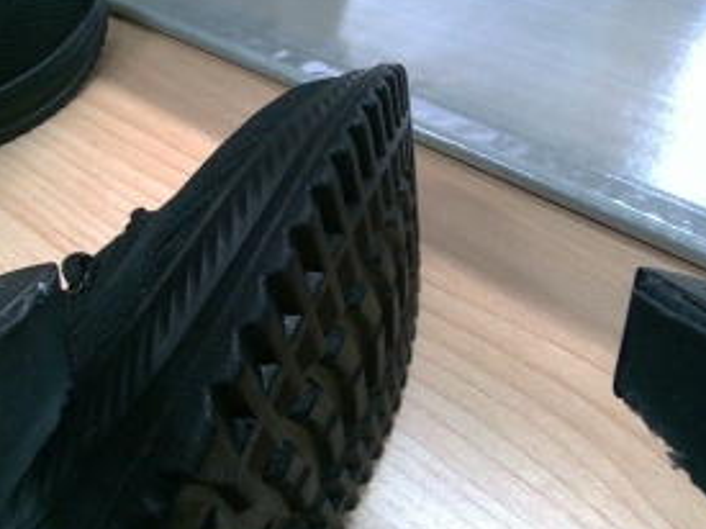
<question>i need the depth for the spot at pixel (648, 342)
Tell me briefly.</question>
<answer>Depth: 8.7 cm.</answer>
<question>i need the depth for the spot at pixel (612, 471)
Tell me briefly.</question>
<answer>Depth: 17.8 cm.</answer>
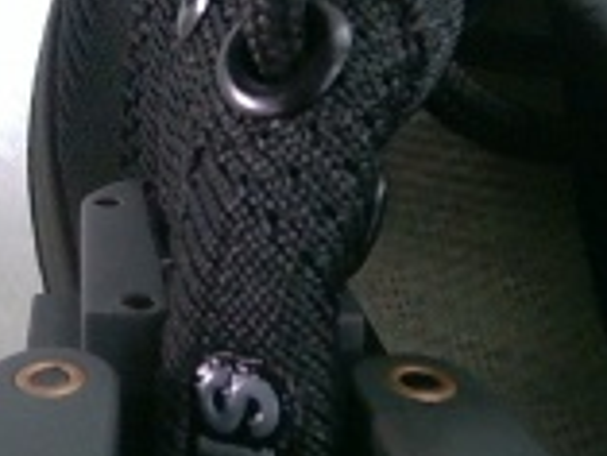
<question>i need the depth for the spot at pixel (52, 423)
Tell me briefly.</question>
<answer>Depth: 7.2 cm.</answer>
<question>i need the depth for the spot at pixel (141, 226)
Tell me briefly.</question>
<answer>Depth: 10.6 cm.</answer>
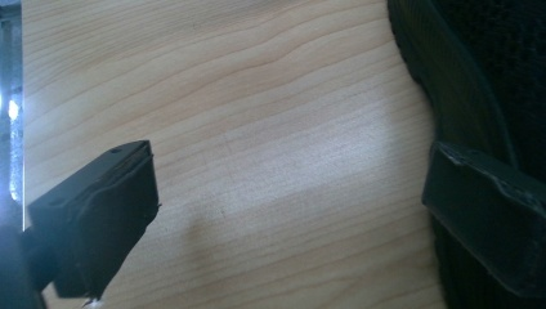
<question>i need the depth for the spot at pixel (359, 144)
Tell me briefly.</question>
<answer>Depth: 12.6 cm.</answer>
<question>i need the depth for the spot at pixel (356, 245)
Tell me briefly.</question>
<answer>Depth: 10.9 cm.</answer>
